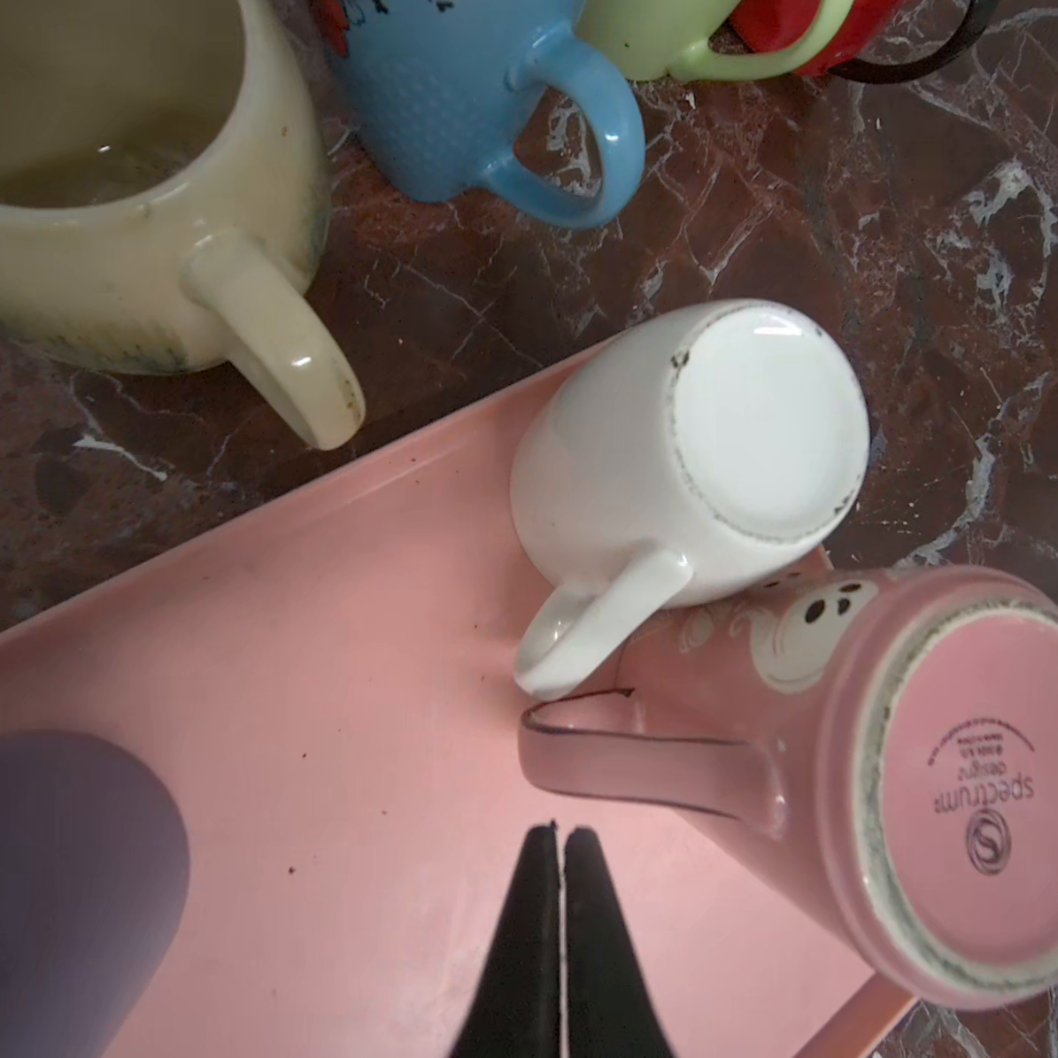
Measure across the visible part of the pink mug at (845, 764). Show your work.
Physical size ≈ 7.6 cm
Edge pixels: (777, 890), (955, 566)
Size in pixels = √((955 - 777)² + (890 - 566)²) = 370 px
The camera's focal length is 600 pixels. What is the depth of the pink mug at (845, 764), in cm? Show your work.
Distance = focal length · physical size / size in pixels = 600 · 7.6 / 370 = 12.3 cm
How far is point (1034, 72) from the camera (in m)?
0.33
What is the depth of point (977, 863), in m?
0.12
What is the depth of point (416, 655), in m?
0.20
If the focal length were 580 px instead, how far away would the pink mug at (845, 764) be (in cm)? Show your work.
Distance = focal length · physical size / size in pixels = 580 · 7.6 / 370 = 11.9 cm
